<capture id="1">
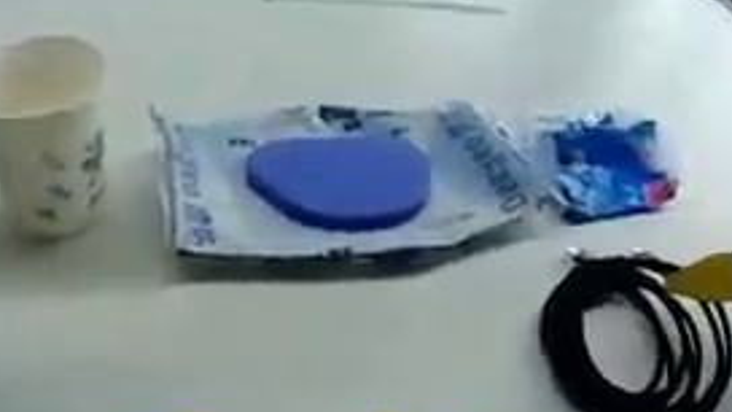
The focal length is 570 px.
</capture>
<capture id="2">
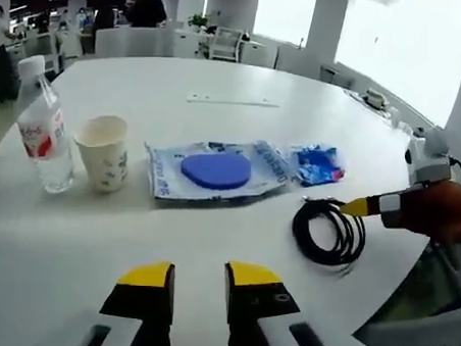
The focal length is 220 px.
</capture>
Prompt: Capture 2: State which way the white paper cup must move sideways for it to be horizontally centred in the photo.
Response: Right

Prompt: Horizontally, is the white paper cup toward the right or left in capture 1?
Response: Left

